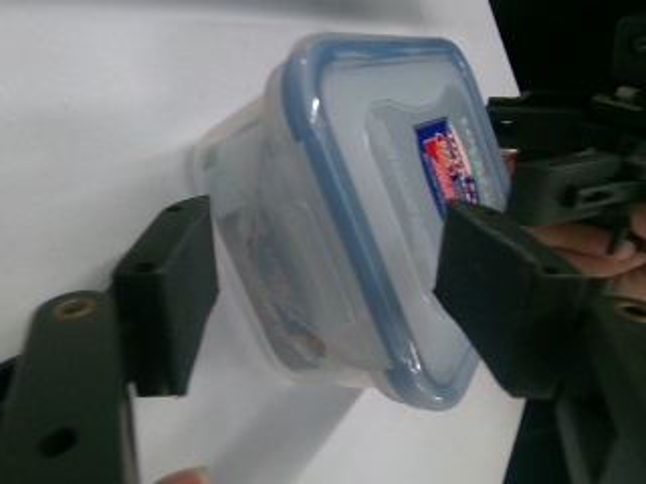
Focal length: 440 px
**Tell me the distance from the viewpoint to the spot at (277, 99).
1. 8.7 centimetres
2. 6.1 centimetres**
1

**Tell me which of the spot at (542, 97) and the spot at (453, 343) sits nearer to the lens.
1. the spot at (453, 343)
2. the spot at (542, 97)**
1

**Checking: how far is the spot at (194, 430) from my camera right now?
1. 10.7 centimetres
2. 93.8 centimetres
3. 22.1 centimetres
4. 45.5 centimetres**
1

**Out of the spot at (418, 368) and the spot at (431, 33), which is closer in?
1. the spot at (418, 368)
2. the spot at (431, 33)**
1

**The spot at (214, 384) — depth?
1. 5.7 centimetres
2. 2.8 centimetres
3. 11.5 centimetres**
3

**The spot at (418, 368) is how far from the spot at (542, 97)?
1. 179.6 centimetres
2. 41.4 centimetres
3. 86.2 centimetres
4. 19.8 centimetres**
4

